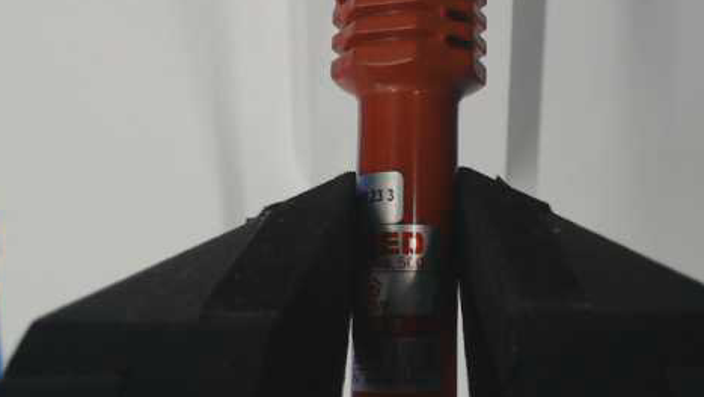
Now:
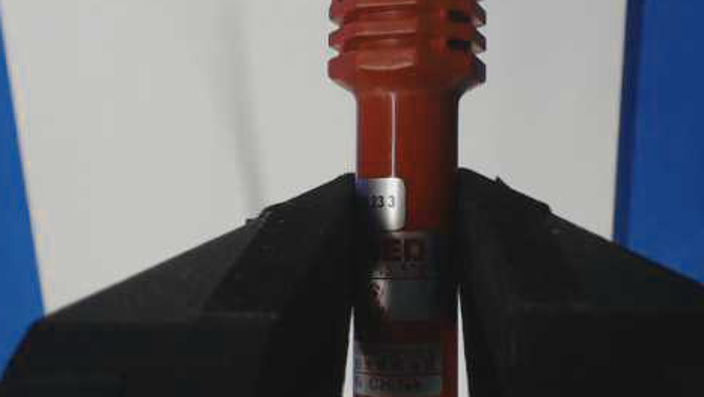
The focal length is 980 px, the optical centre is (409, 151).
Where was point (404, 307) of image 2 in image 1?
moved
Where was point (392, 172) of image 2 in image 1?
moved
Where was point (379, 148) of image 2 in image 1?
moved
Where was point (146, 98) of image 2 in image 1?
out of view
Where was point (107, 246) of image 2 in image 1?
out of view
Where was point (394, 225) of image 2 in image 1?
moved
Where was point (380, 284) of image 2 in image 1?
moved
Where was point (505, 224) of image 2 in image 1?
on the gripper
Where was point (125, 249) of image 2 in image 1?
out of view
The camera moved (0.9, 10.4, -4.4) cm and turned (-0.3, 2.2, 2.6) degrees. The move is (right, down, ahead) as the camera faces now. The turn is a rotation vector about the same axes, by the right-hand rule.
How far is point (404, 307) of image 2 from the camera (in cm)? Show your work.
In image 1: it moved, so can't triangulate
Depth by eye ≈ 14.9 cm
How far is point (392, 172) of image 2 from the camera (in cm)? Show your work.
In image 1: it moved, so can't triangulate
Depth by eye ≈ 15.0 cm
